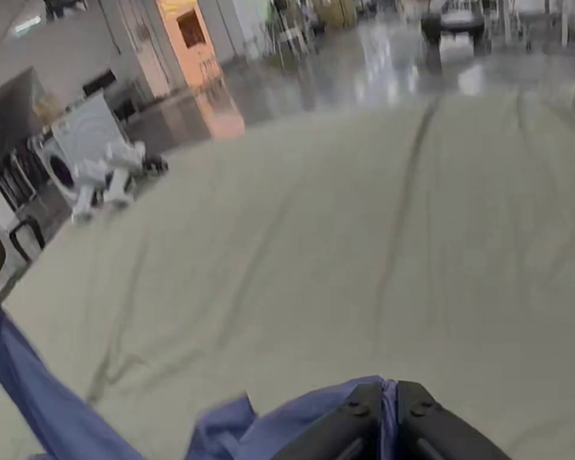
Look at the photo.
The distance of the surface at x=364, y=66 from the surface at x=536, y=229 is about 145 inches.
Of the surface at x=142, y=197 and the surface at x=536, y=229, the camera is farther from the surface at x=142, y=197.
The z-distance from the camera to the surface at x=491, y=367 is 10 inches.
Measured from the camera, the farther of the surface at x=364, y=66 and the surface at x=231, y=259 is the surface at x=364, y=66.
